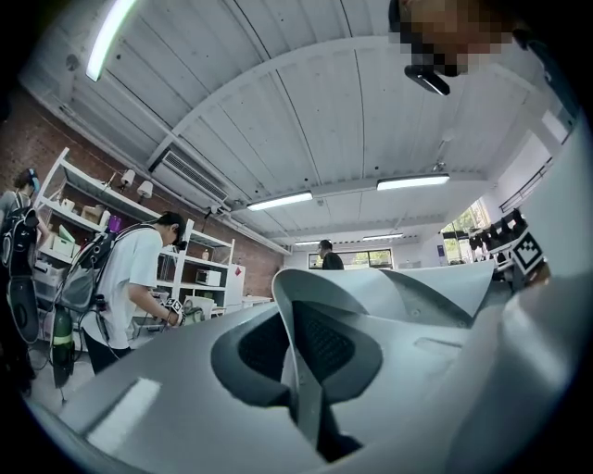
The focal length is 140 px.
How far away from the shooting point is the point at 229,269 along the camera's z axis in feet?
8.447

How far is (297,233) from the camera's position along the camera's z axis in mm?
4549

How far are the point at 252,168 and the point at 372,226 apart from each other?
3.515m

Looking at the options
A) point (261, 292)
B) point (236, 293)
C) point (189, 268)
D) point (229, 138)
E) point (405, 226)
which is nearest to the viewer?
point (229, 138)

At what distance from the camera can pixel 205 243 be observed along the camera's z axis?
2.628 metres

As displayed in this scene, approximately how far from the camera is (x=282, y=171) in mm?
2162

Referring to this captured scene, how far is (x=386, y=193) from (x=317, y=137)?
6.265 ft

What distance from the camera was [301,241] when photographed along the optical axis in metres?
5.159

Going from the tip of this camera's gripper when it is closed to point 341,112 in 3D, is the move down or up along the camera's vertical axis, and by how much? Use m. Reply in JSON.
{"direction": "up", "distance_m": 1.418}

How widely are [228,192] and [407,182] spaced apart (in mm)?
3146

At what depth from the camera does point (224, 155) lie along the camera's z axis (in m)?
1.808

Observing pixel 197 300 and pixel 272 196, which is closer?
pixel 197 300

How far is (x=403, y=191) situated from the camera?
2375mm

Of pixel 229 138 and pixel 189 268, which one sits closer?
pixel 229 138

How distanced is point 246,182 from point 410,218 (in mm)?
4374

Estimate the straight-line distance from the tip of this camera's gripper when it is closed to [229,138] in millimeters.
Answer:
2147

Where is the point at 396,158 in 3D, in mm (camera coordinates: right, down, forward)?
(1545, -1150, 1678)

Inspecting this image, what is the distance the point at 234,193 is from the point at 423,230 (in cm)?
629.7

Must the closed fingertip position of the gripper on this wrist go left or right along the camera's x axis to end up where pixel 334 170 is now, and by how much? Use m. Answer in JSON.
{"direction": "right", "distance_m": 0.640}

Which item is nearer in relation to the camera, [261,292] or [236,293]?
[236,293]

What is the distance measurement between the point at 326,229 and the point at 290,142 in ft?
9.830

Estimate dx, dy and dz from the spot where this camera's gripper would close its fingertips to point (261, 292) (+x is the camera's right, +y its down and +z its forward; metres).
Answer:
(-1.136, 1.982, 4.565)

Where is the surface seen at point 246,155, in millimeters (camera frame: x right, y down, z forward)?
(-685, -1173, 1834)

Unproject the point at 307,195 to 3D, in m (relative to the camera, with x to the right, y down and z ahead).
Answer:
(0.212, -0.615, 2.144)

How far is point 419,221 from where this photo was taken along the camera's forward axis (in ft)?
10.725

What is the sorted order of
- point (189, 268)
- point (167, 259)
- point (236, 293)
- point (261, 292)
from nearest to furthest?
point (167, 259), point (189, 268), point (236, 293), point (261, 292)

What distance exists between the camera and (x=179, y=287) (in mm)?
1605
